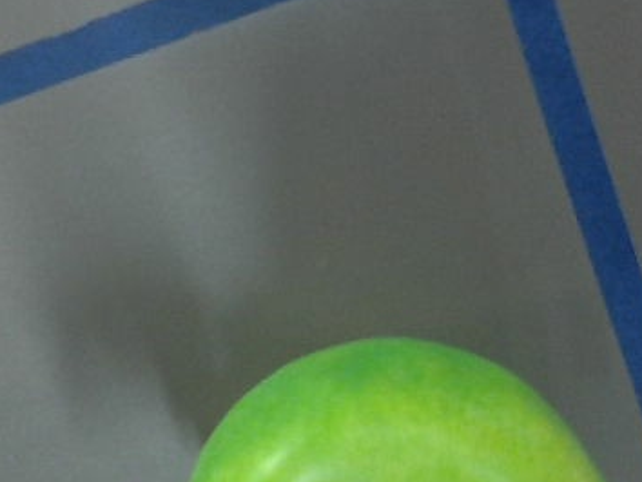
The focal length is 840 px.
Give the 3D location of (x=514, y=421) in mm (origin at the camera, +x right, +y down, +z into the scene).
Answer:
(34, 32, 150)

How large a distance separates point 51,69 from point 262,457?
9.4cm

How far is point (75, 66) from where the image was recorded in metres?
0.180

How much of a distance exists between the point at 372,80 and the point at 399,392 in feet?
0.228

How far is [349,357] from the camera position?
0.157 metres

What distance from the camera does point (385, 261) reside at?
18.4 cm

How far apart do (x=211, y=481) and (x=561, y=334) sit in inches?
3.30

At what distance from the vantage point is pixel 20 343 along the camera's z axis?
18.7 centimetres

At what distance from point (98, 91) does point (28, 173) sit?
0.92 inches

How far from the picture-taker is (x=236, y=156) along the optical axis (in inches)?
7.17

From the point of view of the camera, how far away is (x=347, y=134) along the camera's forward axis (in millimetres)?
181

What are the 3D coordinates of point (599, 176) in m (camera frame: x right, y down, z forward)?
(0.061, -0.014, 0.182)

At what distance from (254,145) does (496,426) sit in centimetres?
7.8

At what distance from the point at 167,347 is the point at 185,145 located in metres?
0.044

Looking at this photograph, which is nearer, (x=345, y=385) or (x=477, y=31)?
(x=345, y=385)

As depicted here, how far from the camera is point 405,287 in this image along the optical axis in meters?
0.185

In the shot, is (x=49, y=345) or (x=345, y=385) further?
(x=49, y=345)

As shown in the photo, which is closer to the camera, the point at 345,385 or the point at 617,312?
the point at 345,385

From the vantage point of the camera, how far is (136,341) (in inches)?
7.36

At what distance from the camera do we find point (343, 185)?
18.3cm

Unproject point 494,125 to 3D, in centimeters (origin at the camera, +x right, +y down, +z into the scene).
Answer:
(3.8, -2.5, 18.1)
